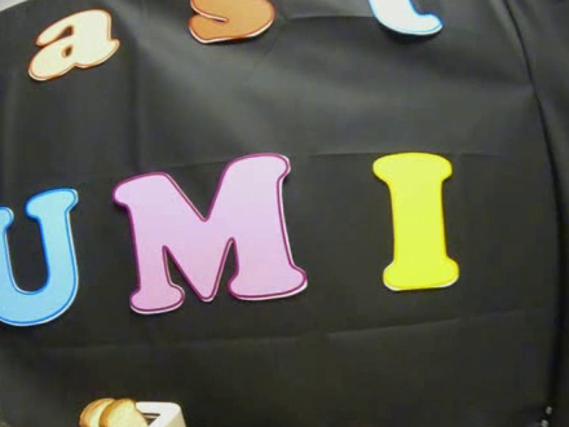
Q: Under 50 cm from the camera, the spot at column 210, row 422? (yes/no)
A: no
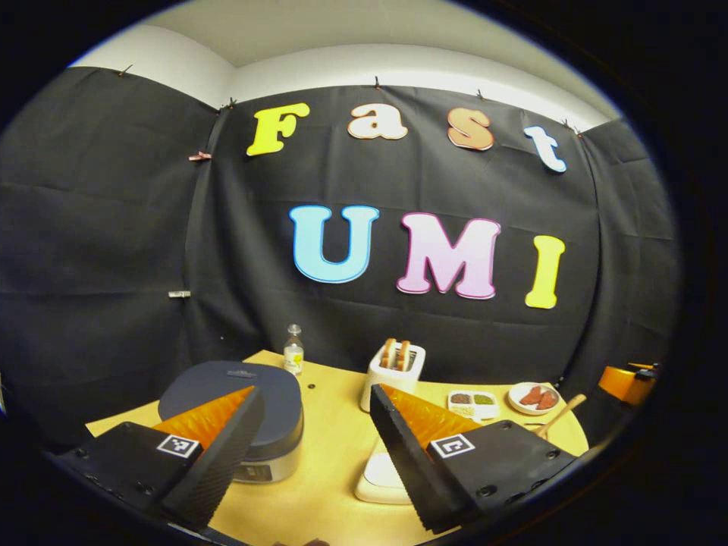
Q: Under 200 cm from the camera, the spot at column 371, row 99? (yes/no)
A: yes
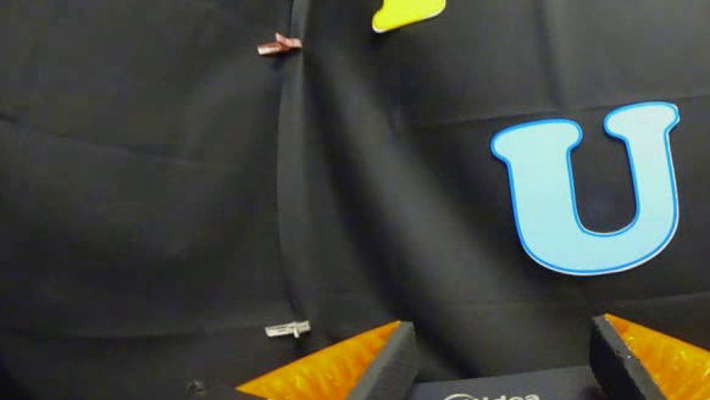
Q: Under 200 cm from the camera, the spot at column 427, row 106? (yes/no)
A: yes
